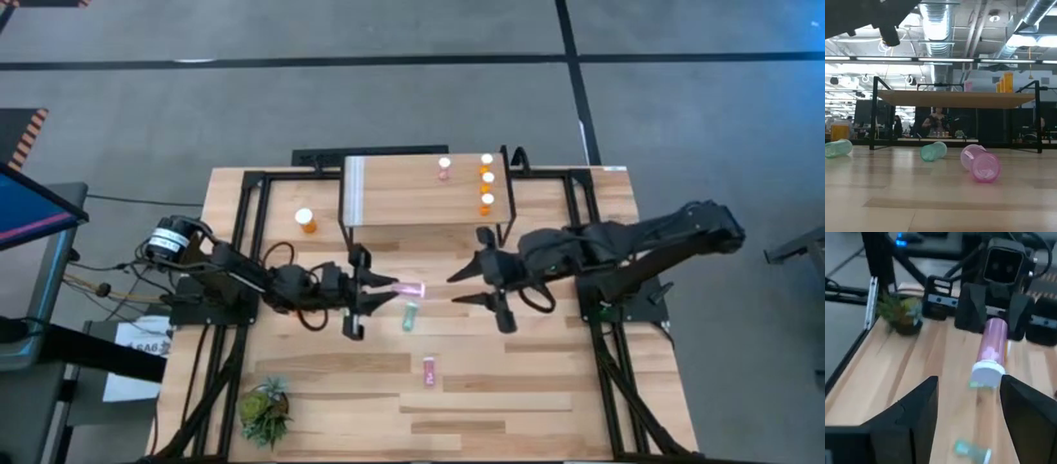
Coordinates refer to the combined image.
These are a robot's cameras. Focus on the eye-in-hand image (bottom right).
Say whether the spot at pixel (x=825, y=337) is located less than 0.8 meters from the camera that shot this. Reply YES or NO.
NO

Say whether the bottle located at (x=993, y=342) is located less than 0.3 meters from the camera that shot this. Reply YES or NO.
YES

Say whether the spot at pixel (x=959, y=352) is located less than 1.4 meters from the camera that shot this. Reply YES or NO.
YES

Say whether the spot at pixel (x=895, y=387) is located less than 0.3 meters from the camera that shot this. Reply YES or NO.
NO

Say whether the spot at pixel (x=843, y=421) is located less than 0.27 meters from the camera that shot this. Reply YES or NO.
NO

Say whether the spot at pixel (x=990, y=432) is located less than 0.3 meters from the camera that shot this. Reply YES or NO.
NO

